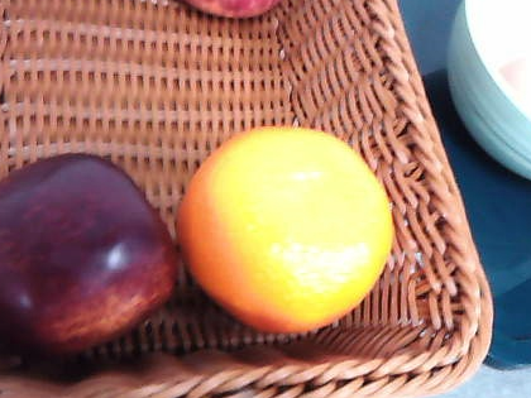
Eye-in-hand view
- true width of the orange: 7.2 centimeters
